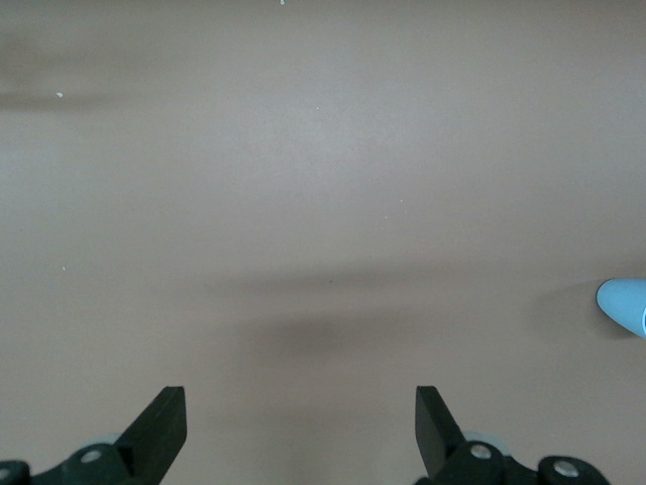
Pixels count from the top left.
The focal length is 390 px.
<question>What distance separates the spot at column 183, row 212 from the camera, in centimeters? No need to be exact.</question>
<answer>Close to 56 centimeters.</answer>
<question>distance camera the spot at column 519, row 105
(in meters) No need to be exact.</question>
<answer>I'd estimate 0.54 meters.</answer>
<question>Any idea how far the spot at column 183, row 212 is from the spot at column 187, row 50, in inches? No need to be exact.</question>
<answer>Approximately 9 inches.</answer>
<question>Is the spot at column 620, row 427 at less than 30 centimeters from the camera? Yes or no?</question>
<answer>No.</answer>
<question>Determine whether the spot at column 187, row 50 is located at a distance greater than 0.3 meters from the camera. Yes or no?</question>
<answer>Yes.</answer>
